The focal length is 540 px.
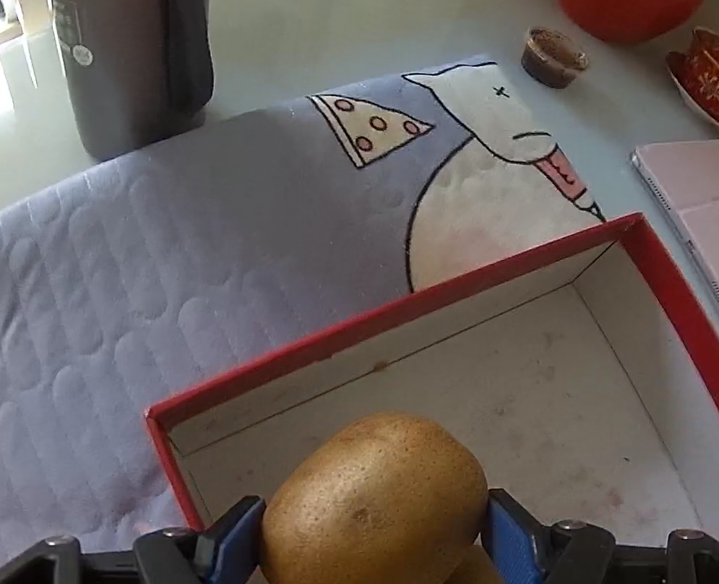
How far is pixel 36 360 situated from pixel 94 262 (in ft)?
0.165

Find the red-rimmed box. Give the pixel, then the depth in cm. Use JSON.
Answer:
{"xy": [397, 310], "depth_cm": 17.7}

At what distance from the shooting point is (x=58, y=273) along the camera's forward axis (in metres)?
0.216

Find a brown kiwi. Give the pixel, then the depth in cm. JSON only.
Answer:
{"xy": [375, 523], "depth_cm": 11.6}

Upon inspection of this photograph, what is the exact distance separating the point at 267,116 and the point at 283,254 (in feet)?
0.271

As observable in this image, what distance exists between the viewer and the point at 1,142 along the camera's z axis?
0.280 meters

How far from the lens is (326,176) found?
26.8cm

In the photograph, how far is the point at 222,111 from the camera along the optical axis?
31.5 cm

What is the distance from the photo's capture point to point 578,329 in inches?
10.41

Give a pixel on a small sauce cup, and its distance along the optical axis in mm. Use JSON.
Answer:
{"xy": [552, 57], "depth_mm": 388}

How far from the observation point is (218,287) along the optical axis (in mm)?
233

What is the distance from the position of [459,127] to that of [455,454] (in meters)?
0.218

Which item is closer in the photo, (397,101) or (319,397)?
(319,397)

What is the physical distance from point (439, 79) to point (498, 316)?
0.152 m

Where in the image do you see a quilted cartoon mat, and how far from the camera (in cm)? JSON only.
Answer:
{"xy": [82, 303], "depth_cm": 21.5}

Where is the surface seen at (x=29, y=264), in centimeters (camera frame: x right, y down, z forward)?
(-15.0, -1.8, 21.3)

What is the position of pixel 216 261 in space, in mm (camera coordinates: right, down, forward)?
(-64, -15, 238)

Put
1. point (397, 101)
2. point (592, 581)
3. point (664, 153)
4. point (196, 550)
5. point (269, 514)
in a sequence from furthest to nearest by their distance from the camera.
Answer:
point (664, 153), point (397, 101), point (269, 514), point (196, 550), point (592, 581)

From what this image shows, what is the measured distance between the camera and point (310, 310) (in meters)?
0.240

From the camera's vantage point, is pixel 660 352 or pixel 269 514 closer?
pixel 269 514

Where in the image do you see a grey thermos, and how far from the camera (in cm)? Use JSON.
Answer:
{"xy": [129, 14], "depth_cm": 19.9}

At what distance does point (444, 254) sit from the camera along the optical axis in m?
0.268
